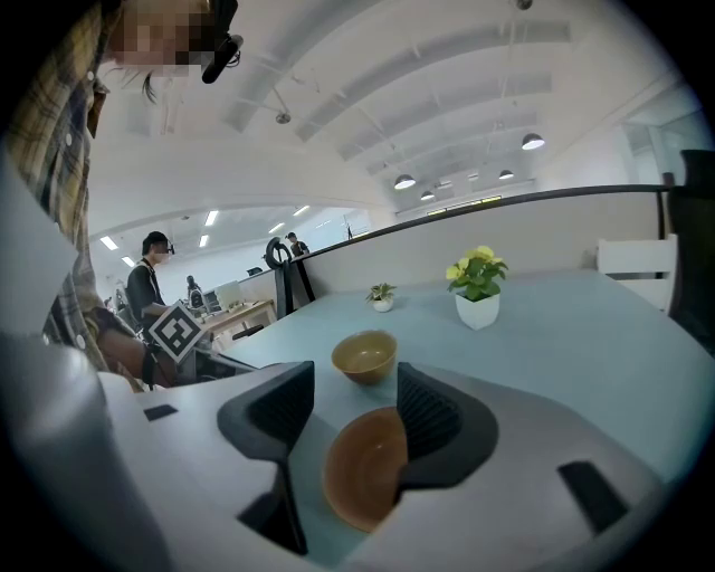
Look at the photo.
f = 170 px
- How far from the camera would you say the spot at pixel (364,135) is? Answer in m. Digits only.
= 3.31
- Which of the spot at pixel (292,209) or the spot at pixel (303,276) is the shorter distance from the camera?
= spot at pixel (303,276)
- What's the straight distance from the spot at pixel (244,152) over to the spot at pixel (292,209)? Answer in m. Digits only.
= 2.54
- distance camera the spot at pixel (360,288)
Answer in m. Digits only.
= 0.85
- Ranking the spot at pixel (329,394) and the spot at pixel (451,151) by distance from the camera, which comes out farther?
= spot at pixel (451,151)
- Checking: how far is the spot at pixel (244,152) from my camera right now? Answer in m. Digits only.
= 2.15
- Using depth, how far is the spot at pixel (303,276) from the spot at pixel (360,288)? Answer in m. Digits only.
= 0.42
